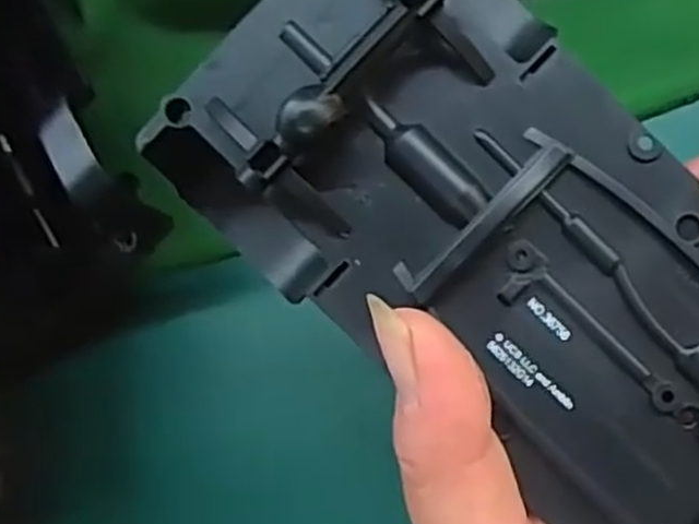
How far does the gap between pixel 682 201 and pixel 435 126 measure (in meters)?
0.050

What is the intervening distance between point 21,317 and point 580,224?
0.151 m

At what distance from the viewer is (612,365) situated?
0.155 meters

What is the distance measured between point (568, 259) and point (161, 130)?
0.267 feet

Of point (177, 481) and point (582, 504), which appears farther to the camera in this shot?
point (177, 481)

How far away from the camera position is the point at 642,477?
0.500 feet

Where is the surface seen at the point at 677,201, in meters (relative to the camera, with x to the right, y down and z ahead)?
(0.063, -0.012, 0.154)

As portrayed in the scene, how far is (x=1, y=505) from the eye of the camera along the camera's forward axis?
228 millimetres

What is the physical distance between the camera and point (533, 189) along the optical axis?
155 mm

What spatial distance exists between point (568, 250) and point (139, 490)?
0.161 metres

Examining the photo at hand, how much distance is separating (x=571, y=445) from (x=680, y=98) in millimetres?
112

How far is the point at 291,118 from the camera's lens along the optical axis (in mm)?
155

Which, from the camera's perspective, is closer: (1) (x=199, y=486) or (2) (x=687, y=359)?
(2) (x=687, y=359)

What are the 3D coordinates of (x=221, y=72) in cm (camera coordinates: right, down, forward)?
(-2.3, -3.6, 17.0)

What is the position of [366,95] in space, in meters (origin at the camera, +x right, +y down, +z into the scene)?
(0.004, -0.032, 0.165)

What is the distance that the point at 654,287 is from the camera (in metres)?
0.154

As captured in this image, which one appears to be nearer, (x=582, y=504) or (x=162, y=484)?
(x=582, y=504)

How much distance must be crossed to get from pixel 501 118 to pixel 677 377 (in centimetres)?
6.0

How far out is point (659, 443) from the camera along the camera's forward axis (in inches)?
5.98

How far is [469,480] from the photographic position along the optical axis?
0.141 meters

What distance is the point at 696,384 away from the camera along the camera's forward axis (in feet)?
0.496
